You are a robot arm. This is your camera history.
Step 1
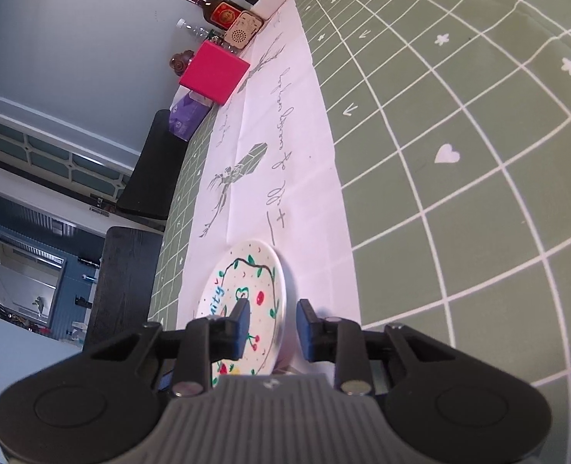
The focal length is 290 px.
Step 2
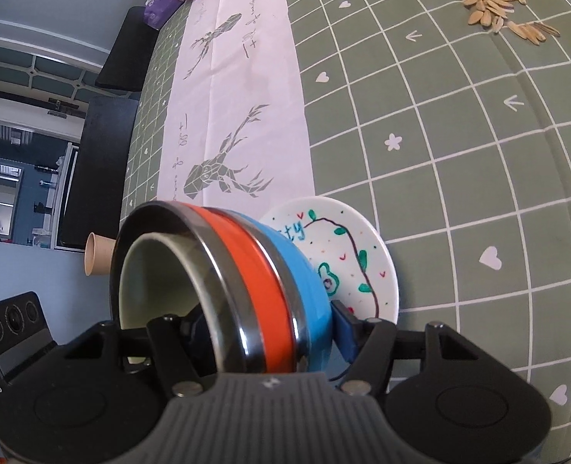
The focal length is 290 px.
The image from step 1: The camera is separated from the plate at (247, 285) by 24.1 cm.
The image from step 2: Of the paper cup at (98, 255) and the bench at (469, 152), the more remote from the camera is the paper cup.
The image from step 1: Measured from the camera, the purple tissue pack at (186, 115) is 71.7 cm away.
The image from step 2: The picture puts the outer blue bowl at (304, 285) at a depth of 10.9 cm.
